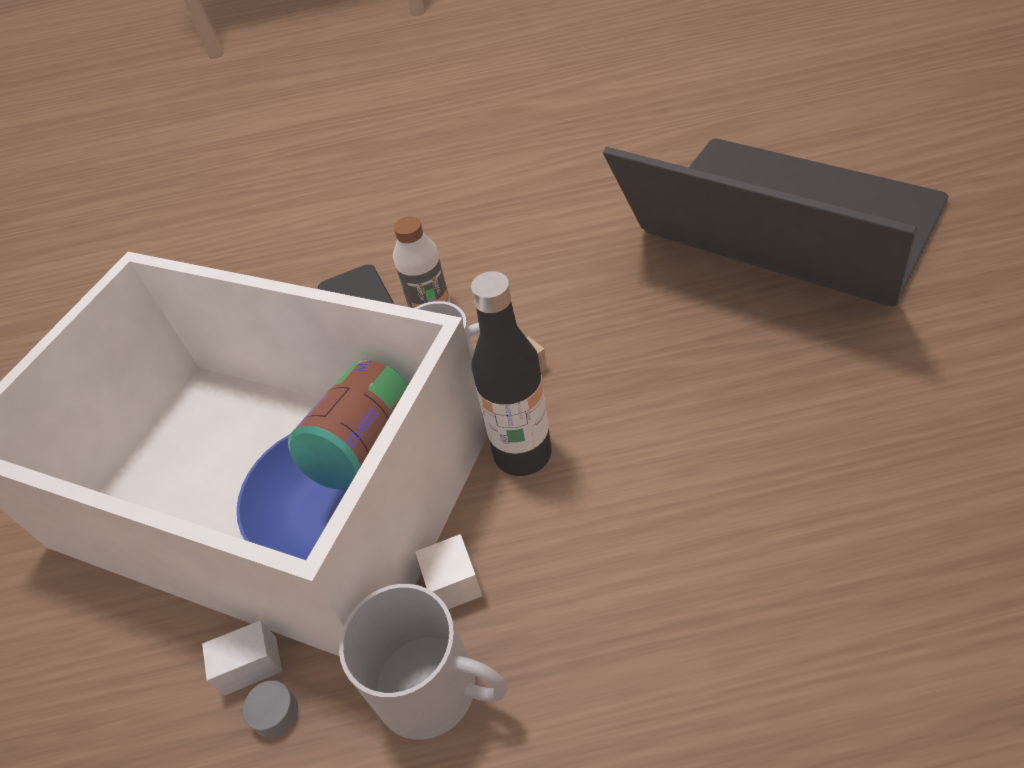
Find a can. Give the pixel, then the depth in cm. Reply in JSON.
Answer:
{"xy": [346, 423], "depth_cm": 68.3}

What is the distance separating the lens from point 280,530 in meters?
0.754

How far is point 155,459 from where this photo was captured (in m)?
0.842

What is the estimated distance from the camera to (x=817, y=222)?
29.17 inches

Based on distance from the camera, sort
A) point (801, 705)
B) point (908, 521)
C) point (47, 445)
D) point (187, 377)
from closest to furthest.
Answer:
point (801, 705) < point (908, 521) < point (47, 445) < point (187, 377)

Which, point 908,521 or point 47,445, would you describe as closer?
point 908,521

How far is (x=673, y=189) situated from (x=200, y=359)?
56.3 cm

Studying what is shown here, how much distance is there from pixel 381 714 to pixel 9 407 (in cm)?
43.6

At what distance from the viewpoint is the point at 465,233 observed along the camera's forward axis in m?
1.027

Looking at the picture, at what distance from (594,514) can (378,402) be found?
22.7 centimetres

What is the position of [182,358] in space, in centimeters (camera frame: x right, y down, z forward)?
(-37.6, -2.9, 89.4)

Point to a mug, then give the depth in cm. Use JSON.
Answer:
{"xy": [405, 655], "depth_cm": 66.9}

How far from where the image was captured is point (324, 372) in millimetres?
822

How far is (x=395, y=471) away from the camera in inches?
24.62

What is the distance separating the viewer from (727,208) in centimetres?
80.3

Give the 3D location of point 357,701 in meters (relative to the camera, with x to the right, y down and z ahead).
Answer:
(-0.129, 0.265, 0.653)

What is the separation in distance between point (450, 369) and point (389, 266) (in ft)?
1.186

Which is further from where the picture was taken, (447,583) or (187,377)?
(187,377)

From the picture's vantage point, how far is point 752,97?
1147mm
